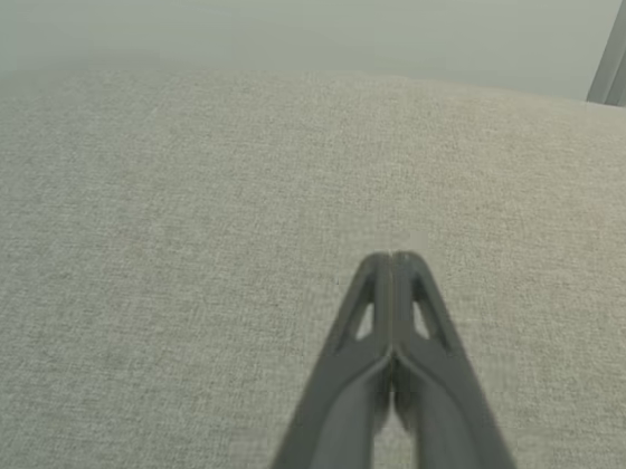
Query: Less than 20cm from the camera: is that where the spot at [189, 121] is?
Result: No.
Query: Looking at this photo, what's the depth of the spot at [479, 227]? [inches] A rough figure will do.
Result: 10in.
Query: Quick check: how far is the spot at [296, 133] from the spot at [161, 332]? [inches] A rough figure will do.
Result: 6in.
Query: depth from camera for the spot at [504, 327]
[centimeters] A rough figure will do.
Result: 21cm.
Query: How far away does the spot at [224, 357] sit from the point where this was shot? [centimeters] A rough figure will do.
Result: 20cm.
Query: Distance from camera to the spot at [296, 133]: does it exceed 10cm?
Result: Yes.
